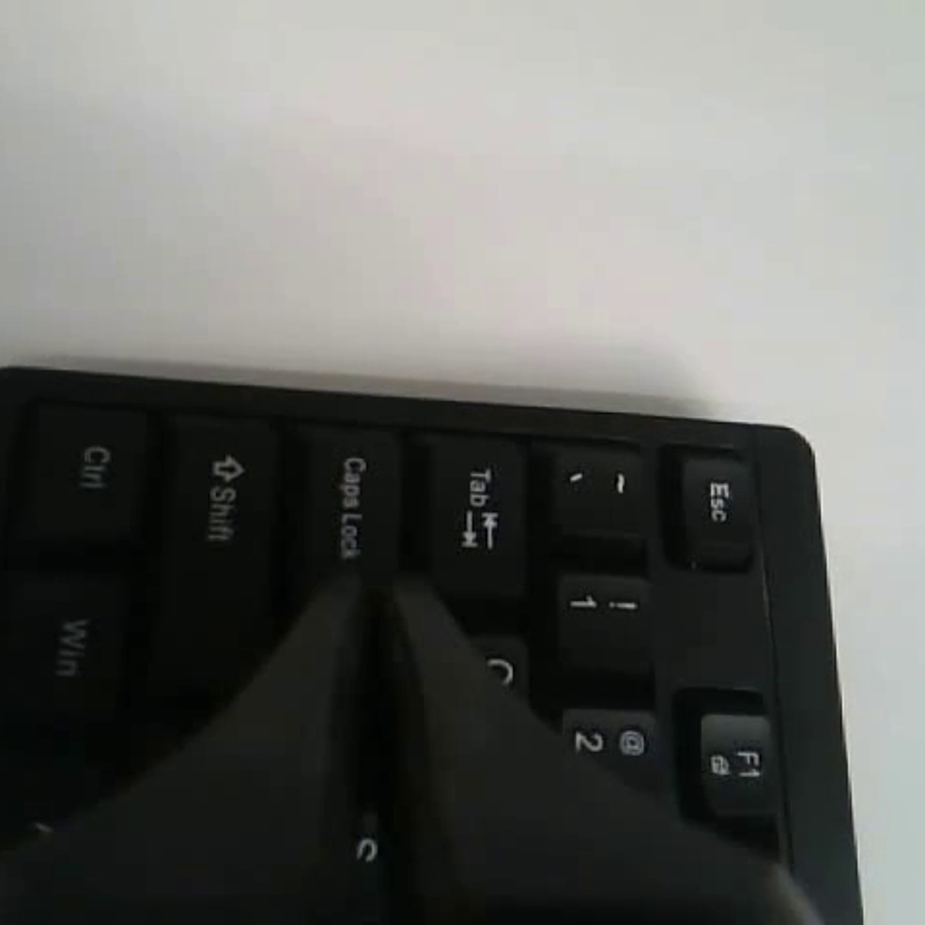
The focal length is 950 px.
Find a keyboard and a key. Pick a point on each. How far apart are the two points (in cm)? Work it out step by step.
Keyboard: at (112, 544), depth ≈ 13.3 cm
Key: at (214, 631), depth ≈ 13.1 cm
Difference in the image plane ≈ 1.9 cm
Depth difference = 13.3 - 13.1 = 0.2 cm
Distance = √(difference in the image plane² + depth difference²) = √(1.9² + 0.2²) = 1.9 cm
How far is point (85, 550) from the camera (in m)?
0.133
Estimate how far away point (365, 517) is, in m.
0.138
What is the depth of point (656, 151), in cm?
18.9
